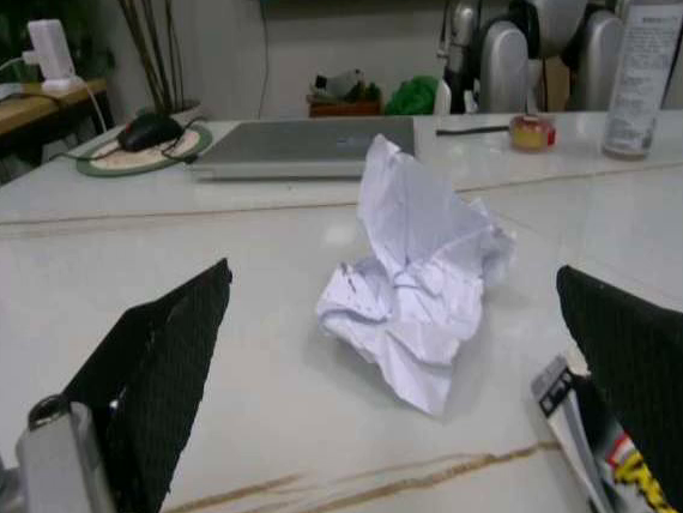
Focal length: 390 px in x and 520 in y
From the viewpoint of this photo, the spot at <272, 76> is 236.7 centimetres away.
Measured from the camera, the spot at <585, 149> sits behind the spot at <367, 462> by 31.8 centimetres.
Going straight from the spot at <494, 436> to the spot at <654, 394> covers 14.2 centimetres.
